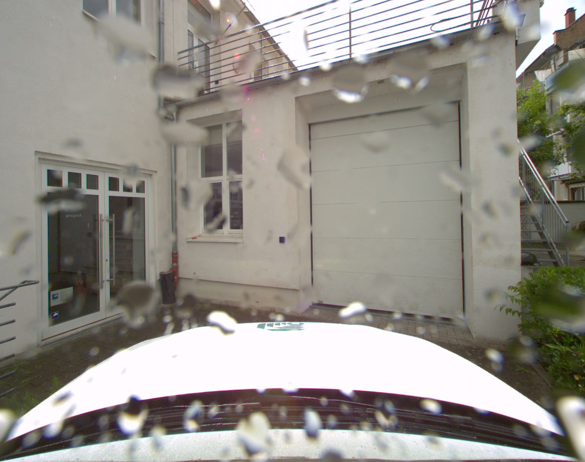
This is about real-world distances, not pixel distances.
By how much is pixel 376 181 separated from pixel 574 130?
808cm

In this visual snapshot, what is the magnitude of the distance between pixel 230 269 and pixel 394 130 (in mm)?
3802

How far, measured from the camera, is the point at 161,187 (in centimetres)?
570

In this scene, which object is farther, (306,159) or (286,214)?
(306,159)

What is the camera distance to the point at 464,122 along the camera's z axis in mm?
3960

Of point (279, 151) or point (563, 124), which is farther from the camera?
point (563, 124)

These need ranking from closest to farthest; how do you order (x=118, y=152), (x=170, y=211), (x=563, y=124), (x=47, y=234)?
1. (x=47, y=234)
2. (x=118, y=152)
3. (x=170, y=211)
4. (x=563, y=124)

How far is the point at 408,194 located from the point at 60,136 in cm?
543

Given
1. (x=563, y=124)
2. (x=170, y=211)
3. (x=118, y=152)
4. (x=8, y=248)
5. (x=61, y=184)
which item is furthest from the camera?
(x=563, y=124)

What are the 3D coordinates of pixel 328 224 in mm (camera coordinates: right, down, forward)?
(666, -129, 5481)

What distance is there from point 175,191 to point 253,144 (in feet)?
6.51

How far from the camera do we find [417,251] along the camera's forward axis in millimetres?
4915

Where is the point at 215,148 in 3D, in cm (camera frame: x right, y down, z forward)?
(-190, -200, 691)

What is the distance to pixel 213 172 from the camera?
7.21 metres

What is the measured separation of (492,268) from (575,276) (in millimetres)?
1305

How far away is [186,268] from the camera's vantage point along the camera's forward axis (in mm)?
5826

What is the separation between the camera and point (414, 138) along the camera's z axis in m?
4.83

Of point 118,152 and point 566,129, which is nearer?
point 118,152

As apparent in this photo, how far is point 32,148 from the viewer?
3597 millimetres

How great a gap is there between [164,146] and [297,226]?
326cm

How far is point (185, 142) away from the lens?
18.9 ft

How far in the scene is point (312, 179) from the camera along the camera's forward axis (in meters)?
5.54

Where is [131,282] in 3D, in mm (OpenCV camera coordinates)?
(-3589, 1129, 6335)
